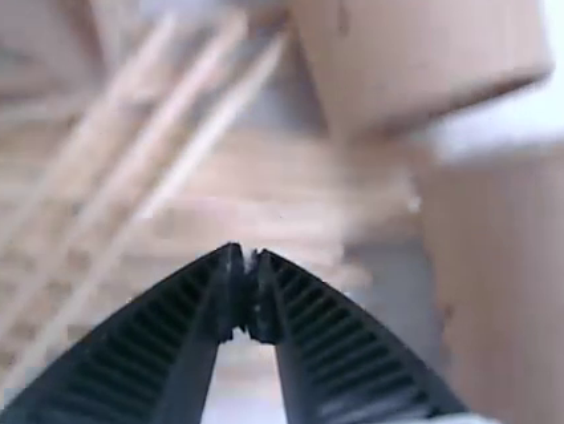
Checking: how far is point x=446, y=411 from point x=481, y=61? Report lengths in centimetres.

6.9 cm

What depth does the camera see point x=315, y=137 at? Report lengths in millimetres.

171 mm

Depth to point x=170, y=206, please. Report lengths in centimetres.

15.7 cm

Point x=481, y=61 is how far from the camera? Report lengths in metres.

0.121 m

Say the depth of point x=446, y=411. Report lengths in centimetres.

8.7 cm

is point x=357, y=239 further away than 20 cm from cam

No

